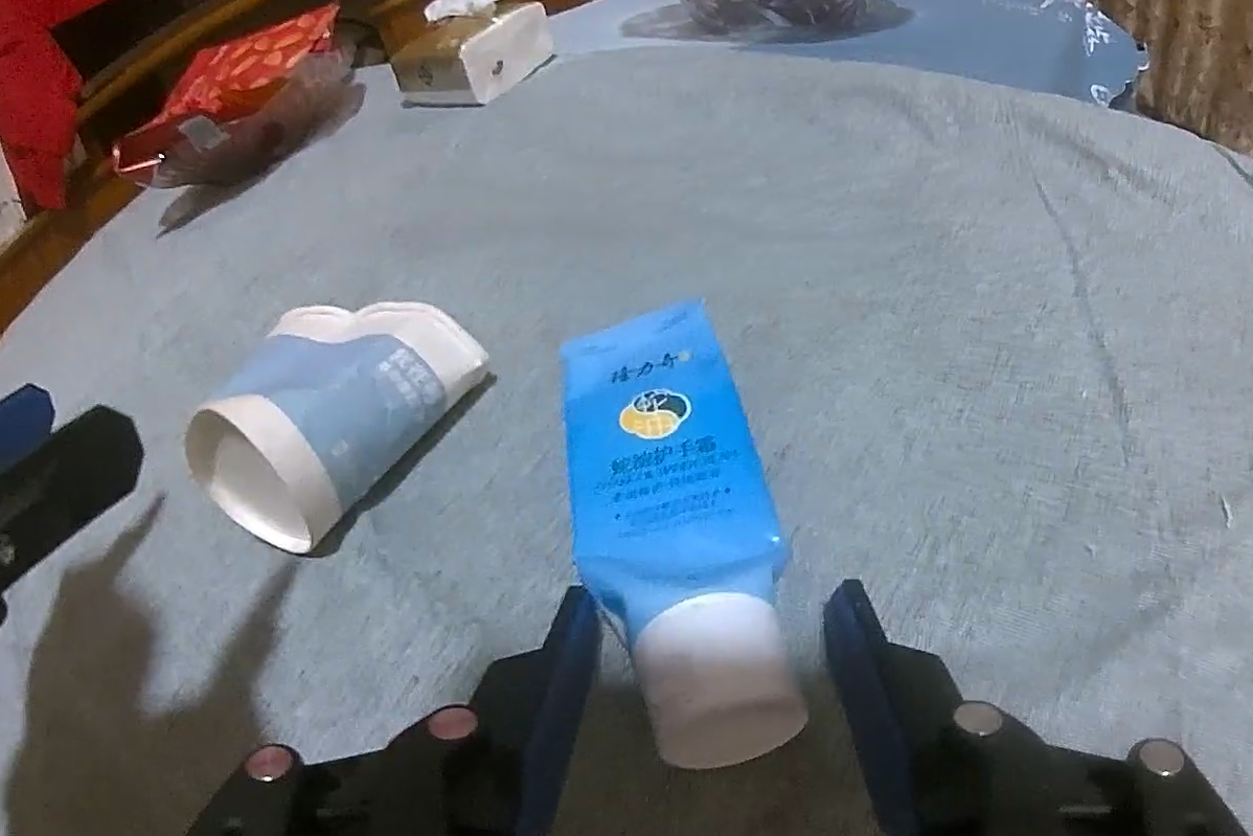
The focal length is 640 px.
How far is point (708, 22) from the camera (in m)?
0.456
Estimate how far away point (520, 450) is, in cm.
17.3
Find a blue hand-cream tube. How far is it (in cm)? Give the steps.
Position in the image: (680, 545)
Endpoints: (580, 573), (774, 512)
Size in the image = √((774 - 580)² + (573 - 512)²) = 203 px
True size ≈ 4.3 cm
Distance = focal length · true size / size in the image = 640 · 4.3 / 203 = 13.6 cm
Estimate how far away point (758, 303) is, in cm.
20.0
